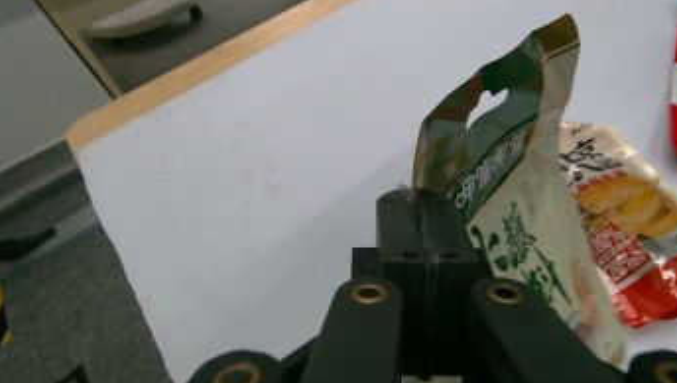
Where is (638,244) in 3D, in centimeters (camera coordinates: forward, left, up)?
(22.7, -16.9, -3.0)

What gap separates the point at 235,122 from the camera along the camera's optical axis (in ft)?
1.310

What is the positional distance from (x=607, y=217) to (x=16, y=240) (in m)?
1.447

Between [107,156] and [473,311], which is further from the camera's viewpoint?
[107,156]

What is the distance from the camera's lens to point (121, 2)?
1300 mm

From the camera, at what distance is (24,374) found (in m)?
1.043

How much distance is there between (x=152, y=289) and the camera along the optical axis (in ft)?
0.991

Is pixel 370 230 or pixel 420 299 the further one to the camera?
pixel 370 230

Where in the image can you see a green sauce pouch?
(500, 187)

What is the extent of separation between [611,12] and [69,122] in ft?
4.810

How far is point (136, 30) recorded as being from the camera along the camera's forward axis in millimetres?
1742

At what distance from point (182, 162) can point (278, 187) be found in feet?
0.328

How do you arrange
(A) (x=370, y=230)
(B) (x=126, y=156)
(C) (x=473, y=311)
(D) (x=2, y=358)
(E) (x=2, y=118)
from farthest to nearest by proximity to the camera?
(E) (x=2, y=118)
(D) (x=2, y=358)
(B) (x=126, y=156)
(A) (x=370, y=230)
(C) (x=473, y=311)

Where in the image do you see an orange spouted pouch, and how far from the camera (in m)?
(630,230), 0.233 m

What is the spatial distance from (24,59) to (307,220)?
128.0 centimetres

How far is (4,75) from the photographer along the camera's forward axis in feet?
3.957

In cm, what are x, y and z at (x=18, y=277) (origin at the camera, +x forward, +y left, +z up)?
(122.8, 87.8, -24.0)

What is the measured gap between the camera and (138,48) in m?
1.786

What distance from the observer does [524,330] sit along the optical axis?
60 millimetres
